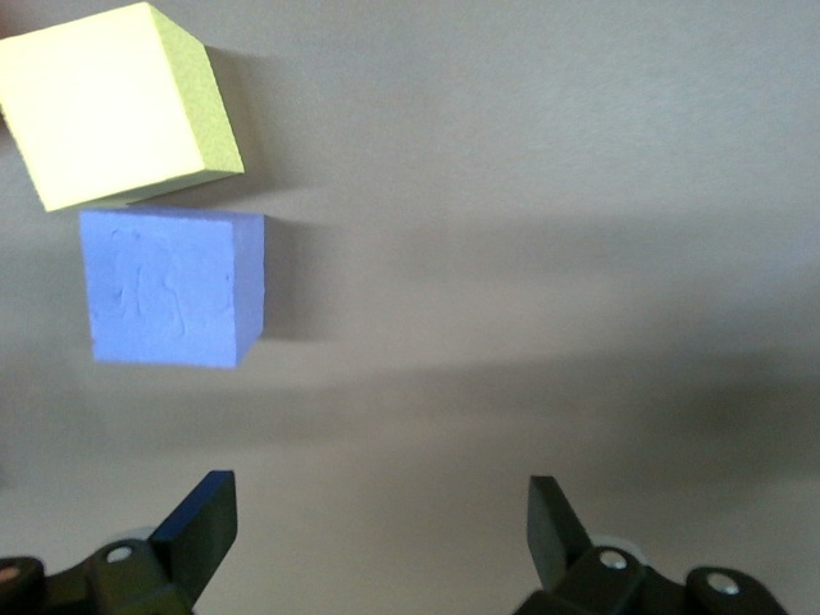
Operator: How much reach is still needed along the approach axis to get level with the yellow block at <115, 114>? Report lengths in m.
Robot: The yellow block at <115, 114> is 0.028 m ahead.
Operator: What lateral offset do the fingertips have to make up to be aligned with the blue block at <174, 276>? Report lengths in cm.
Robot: 8.5 cm left, approximately.
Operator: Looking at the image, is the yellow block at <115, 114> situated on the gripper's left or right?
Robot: Easy: left.
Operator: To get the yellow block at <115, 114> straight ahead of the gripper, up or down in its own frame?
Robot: Move up.
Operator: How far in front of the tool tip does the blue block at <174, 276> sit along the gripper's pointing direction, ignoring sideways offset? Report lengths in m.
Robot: Approx. 0.039 m.
